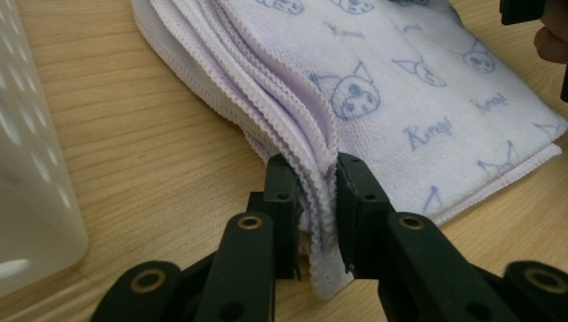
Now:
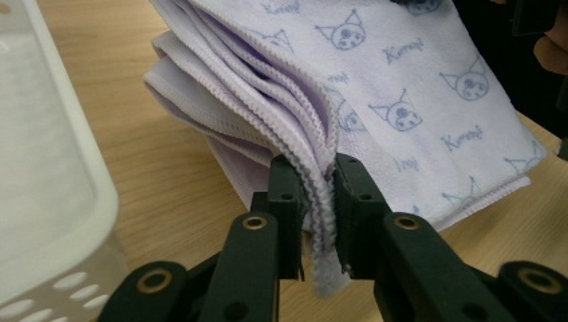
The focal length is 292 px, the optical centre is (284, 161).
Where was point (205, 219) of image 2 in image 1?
[207, 154]
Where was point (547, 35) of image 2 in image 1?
moved
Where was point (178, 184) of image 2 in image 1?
[171, 102]
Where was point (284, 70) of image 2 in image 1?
moved
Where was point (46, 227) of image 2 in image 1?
out of view
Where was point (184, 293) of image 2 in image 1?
on the gripper
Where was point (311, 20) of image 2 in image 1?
out of view
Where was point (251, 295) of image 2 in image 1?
on the gripper
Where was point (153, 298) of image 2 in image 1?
on the gripper
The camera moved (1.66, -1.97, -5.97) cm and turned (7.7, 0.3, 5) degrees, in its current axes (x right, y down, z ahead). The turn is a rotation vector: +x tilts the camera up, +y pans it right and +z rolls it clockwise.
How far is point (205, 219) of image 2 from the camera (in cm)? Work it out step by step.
In image 1: (207, 154)
Lens distortion: small
Without the rotation = (207, 154) rotated by (-7.7, -0.3, -5) degrees = (206, 200)
Parallax in y = 200 − 219 = -19 px
Pixels from centre = 200 − 161 = 39 px
Depth = (focal length × move down − pixels from centre × move ahead) / parallax = (292 × (-1.97) − 39 × (-5.97)) / (-19) = (-575.24 − (-232.83)) / (-19) = -342.41 / (-19) = 18.0 cm
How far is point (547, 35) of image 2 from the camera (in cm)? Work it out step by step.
In image 1: it moved, so can't triangulate
Estimated depth ≈ 17.4 cm
